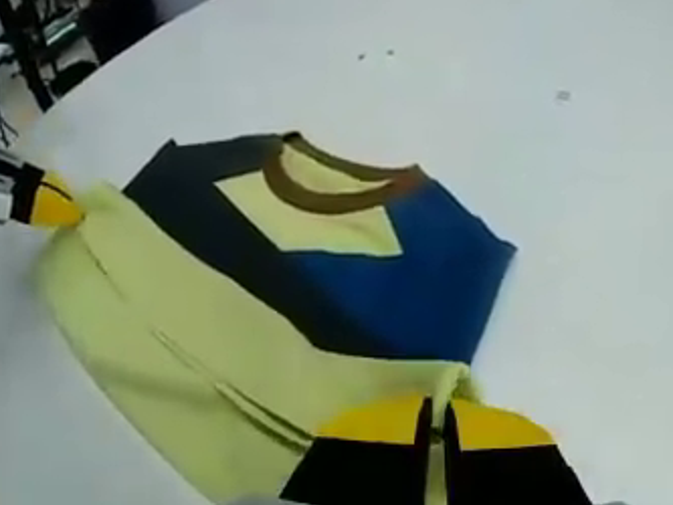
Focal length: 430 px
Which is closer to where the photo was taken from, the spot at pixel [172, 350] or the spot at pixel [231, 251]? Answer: spot at pixel [172, 350]
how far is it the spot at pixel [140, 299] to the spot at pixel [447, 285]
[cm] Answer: 20.6
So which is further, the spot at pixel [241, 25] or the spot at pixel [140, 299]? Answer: spot at pixel [241, 25]
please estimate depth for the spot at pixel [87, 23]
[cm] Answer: 204.4
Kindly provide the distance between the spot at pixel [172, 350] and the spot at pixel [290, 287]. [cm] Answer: 8.6
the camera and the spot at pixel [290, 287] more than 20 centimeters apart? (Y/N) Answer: Y
